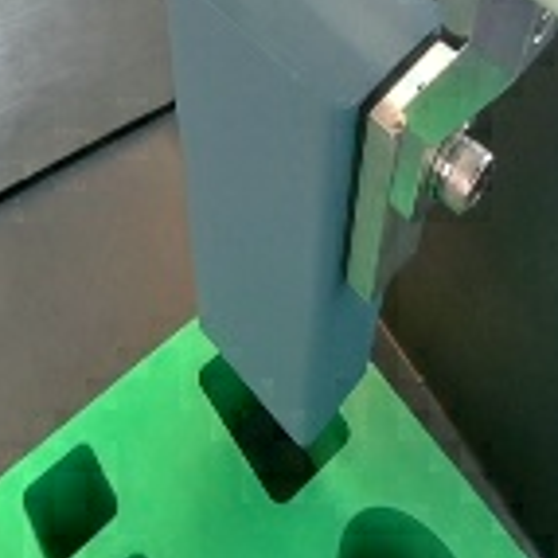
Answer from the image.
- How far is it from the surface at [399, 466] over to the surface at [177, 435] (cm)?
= 7.9
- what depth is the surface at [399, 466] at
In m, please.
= 0.212
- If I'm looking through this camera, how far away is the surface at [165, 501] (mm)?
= 208
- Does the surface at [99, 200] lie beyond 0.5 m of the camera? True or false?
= False
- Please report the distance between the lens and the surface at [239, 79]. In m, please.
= 0.122
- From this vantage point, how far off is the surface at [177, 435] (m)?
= 0.219
